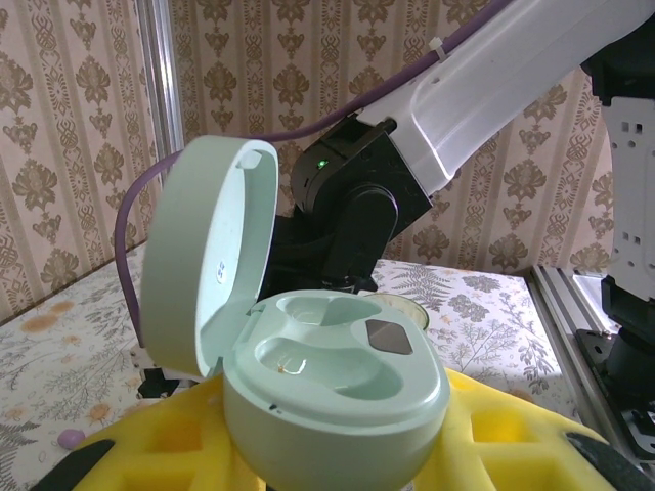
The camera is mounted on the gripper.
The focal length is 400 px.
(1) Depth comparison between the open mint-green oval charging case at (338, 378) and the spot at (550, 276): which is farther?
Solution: The spot at (550, 276).
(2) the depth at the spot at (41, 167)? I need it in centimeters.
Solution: 56.4 centimeters.
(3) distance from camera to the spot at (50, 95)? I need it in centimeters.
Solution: 56.4 centimeters.
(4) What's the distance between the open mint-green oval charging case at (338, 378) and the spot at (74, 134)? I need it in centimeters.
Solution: 69.9 centimeters.
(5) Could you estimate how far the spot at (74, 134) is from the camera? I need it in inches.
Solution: 24.0 inches.
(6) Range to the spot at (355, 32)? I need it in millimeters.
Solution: 659 millimeters.
